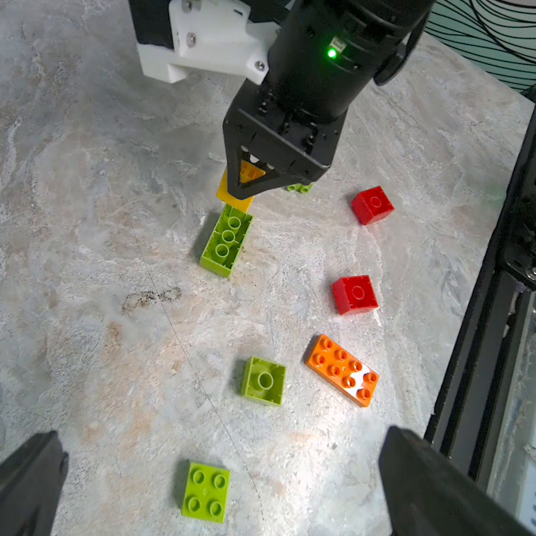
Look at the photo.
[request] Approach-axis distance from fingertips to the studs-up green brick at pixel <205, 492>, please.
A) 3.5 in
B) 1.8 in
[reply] A
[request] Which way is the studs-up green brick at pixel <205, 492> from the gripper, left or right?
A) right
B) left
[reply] B
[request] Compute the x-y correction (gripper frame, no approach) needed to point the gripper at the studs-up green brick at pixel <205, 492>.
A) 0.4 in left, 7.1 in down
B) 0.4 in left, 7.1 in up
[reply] A
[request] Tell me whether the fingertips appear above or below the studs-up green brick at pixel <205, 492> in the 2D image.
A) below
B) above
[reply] B
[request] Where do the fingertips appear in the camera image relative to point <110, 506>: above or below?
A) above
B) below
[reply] A
